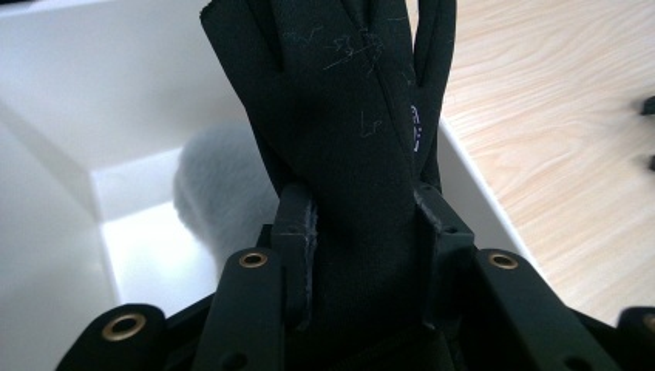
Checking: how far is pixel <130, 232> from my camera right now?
Pixel <130, 232> sits about 10.5 inches away.
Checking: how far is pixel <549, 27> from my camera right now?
Pixel <549, 27> sits about 17.2 inches away.
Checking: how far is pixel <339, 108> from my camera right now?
Pixel <339, 108> sits about 3.6 inches away.
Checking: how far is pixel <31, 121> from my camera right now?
Pixel <31, 121> sits about 8.5 inches away.
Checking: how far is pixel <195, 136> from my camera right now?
Pixel <195, 136> sits about 11.4 inches away.
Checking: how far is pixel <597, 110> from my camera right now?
Pixel <597, 110> sits about 15.3 inches away.
